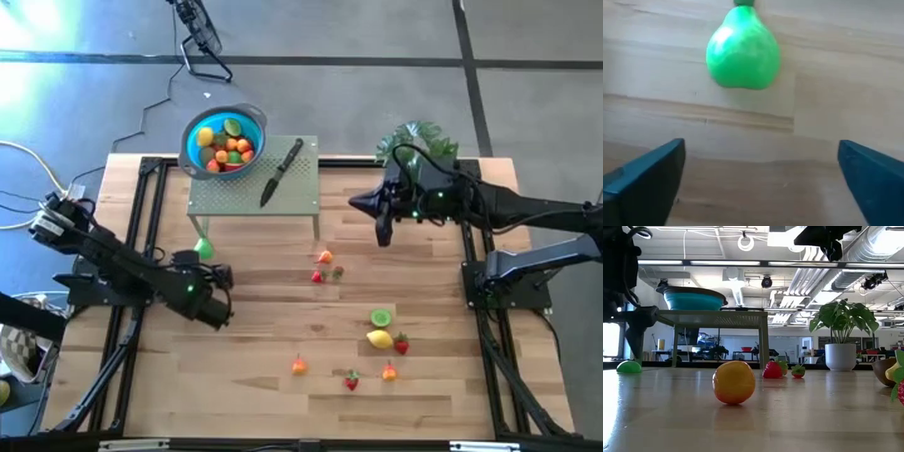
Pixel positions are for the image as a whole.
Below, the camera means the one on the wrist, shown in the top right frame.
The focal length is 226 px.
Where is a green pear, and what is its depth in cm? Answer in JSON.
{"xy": [743, 49], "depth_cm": 12.9}
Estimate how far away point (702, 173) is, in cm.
12.9
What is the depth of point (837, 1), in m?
0.17
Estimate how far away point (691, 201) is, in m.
0.12
